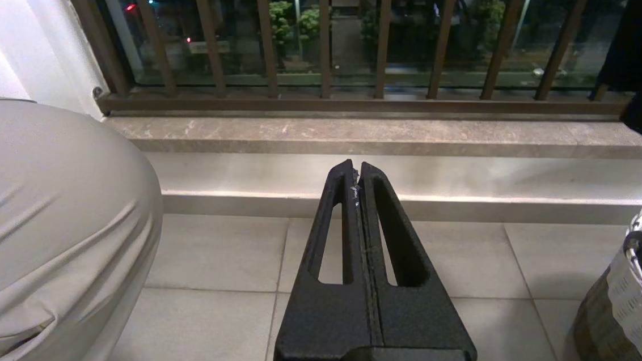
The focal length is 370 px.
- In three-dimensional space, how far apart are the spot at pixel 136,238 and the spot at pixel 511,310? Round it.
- Best guess: 0.82 m.
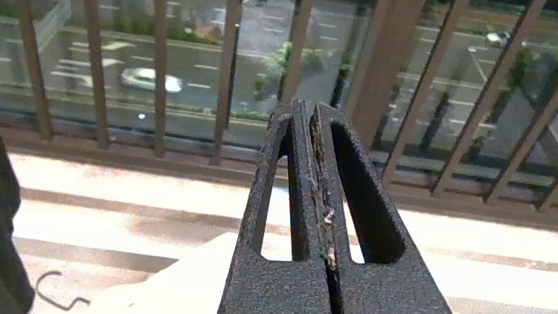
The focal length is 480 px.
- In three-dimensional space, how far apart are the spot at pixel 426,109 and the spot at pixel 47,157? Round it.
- Best guess: 0.85 m.
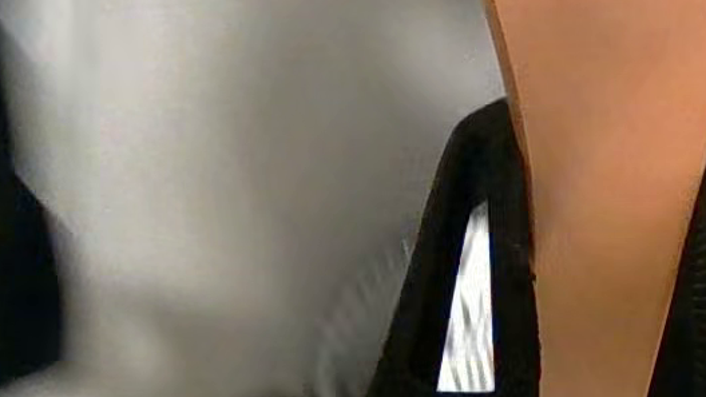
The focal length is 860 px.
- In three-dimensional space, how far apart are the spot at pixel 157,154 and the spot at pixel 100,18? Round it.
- Best guess: 0.15 m.
